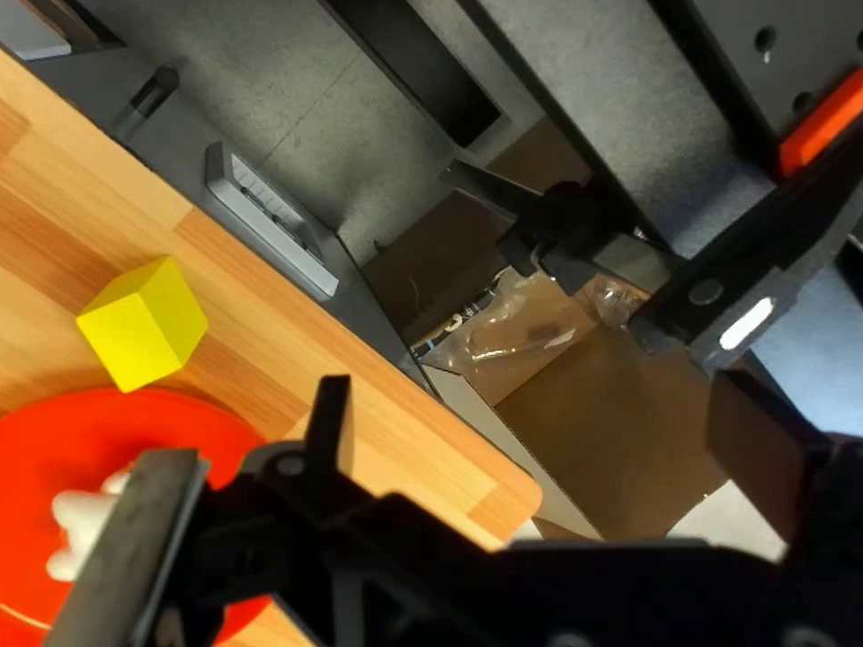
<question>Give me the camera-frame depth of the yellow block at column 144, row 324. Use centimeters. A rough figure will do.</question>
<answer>28 cm</answer>
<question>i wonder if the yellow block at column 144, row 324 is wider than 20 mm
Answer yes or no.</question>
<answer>yes</answer>
